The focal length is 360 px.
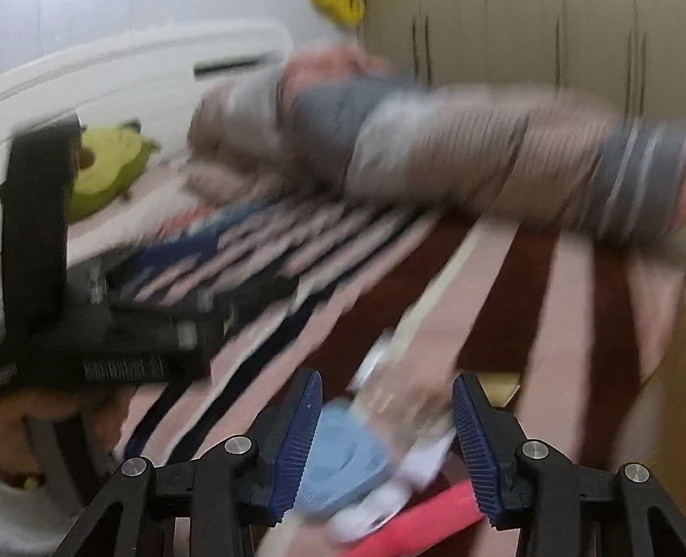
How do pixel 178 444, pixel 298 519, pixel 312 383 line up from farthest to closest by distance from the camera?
1. pixel 178 444
2. pixel 298 519
3. pixel 312 383

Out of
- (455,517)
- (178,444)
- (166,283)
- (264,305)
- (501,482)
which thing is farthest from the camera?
(166,283)

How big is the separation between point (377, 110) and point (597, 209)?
1.479ft

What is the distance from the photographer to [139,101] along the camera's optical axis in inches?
37.71

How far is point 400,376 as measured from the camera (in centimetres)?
34.6

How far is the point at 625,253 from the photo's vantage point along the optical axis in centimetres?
46.7

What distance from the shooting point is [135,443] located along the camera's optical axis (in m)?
0.313

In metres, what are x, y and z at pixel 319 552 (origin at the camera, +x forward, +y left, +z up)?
(0.211, 0.024, -0.203)

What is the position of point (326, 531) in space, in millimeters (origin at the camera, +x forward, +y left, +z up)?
(225, 18, -192)

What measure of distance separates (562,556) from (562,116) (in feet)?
2.180

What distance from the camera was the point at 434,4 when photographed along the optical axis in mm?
1615

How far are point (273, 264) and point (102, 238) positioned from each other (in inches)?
17.49

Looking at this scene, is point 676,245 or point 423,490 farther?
point 676,245

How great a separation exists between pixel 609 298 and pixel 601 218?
158 mm

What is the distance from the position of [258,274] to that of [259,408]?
10.92 inches

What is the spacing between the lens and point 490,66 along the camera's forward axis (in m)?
1.662

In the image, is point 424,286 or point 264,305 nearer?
point 264,305

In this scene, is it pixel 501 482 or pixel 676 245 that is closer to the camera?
pixel 501 482

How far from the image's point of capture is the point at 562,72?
4.725 ft

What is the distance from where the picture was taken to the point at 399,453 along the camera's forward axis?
0.274 metres

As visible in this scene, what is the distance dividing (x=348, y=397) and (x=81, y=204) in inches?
32.45

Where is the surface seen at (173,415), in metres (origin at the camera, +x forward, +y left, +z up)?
(0.341, 0.189, -0.146)

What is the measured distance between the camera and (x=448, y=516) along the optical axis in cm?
19.5
